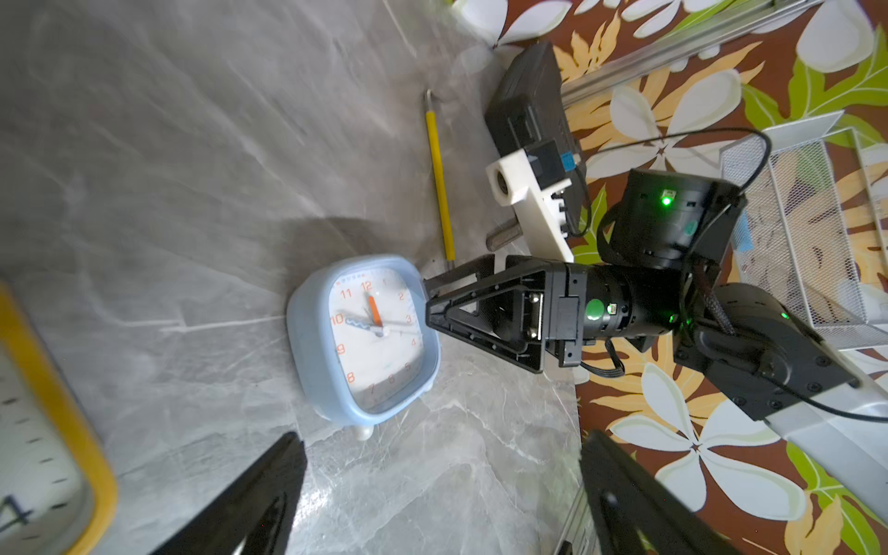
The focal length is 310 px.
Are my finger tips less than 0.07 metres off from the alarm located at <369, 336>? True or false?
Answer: False.
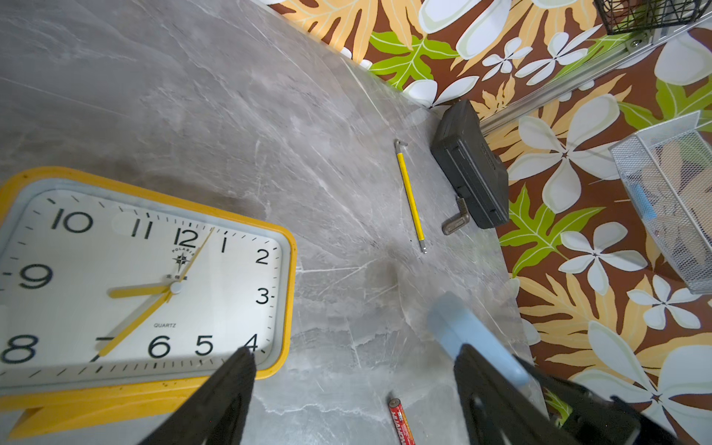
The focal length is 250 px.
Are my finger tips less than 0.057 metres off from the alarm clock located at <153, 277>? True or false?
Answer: False.
